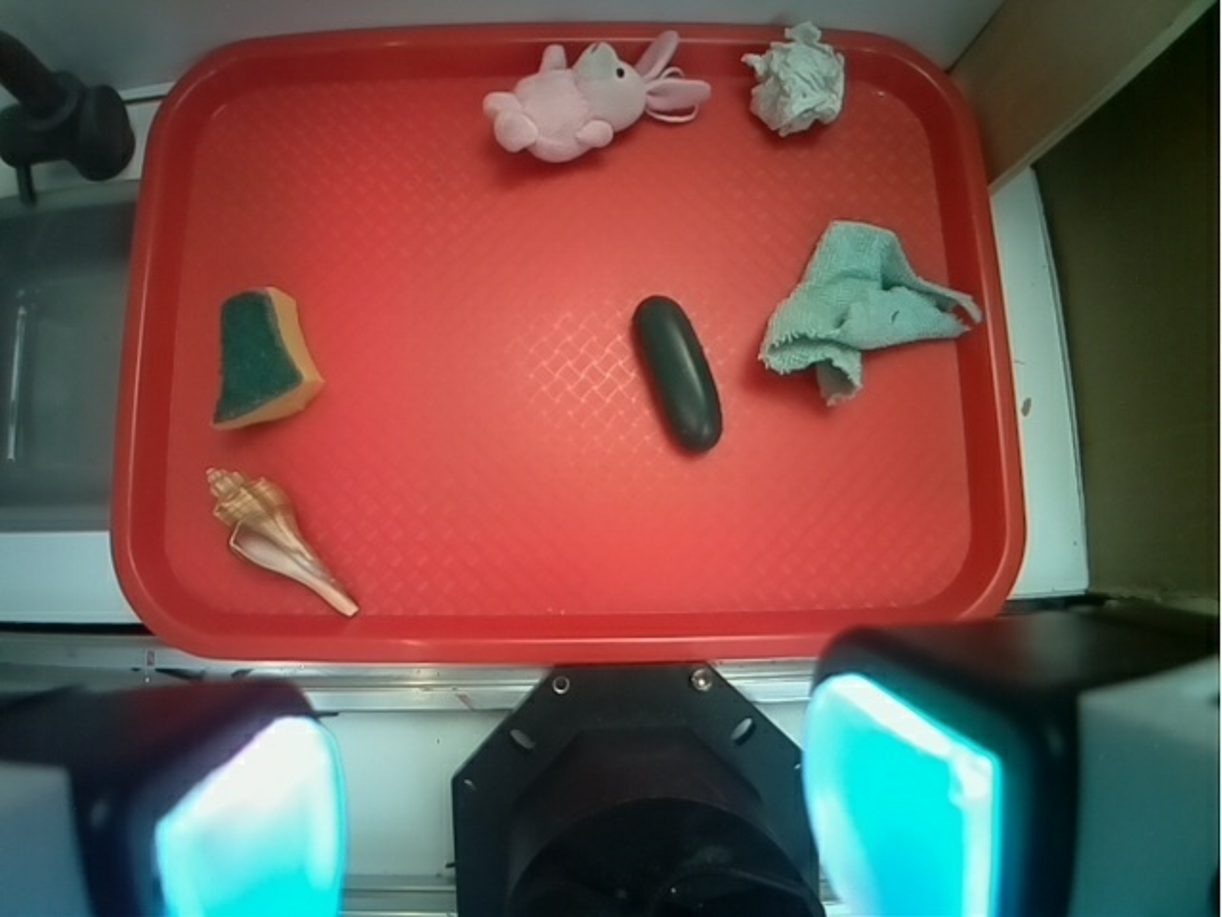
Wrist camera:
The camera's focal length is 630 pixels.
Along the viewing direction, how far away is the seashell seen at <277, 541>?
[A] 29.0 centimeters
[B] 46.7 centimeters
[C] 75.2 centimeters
A
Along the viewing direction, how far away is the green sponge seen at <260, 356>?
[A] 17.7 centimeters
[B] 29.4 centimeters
B
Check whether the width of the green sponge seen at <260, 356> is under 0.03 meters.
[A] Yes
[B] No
B
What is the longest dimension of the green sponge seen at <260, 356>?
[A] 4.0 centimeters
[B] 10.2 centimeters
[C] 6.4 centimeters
C
